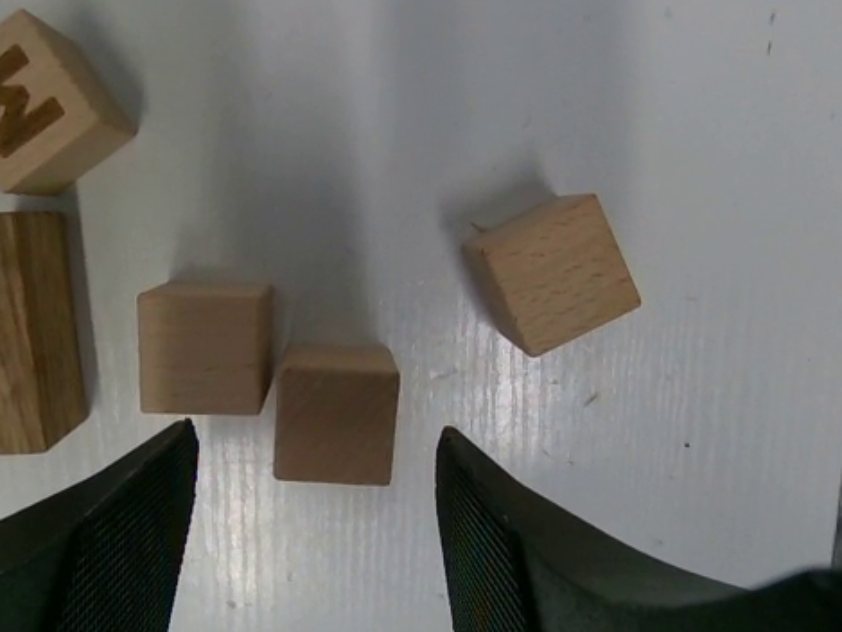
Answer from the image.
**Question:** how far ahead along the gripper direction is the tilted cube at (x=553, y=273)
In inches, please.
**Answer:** 1.6 inches

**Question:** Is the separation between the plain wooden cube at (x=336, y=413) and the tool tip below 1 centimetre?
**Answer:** No

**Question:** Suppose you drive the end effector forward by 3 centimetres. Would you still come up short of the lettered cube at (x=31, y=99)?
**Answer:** Yes

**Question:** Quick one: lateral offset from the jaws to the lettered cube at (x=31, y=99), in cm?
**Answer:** Left 6.5 centimetres

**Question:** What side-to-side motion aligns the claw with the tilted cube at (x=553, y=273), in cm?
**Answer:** Right 5.6 centimetres

